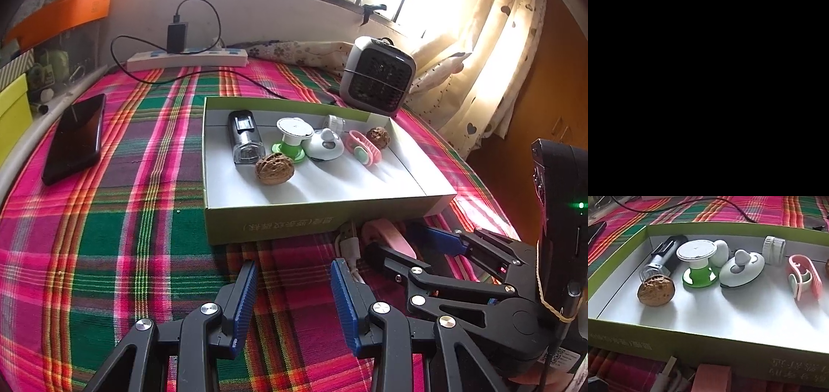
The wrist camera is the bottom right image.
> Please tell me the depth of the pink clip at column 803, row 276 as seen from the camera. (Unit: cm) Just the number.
17.5
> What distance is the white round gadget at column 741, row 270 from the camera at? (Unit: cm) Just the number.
17.7
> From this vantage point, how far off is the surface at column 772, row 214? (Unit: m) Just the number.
0.324
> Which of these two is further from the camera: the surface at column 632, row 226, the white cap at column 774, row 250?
surface at column 632, row 226
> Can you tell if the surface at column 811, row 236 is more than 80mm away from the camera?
yes
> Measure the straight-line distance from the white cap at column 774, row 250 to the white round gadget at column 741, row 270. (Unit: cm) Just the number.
4.3
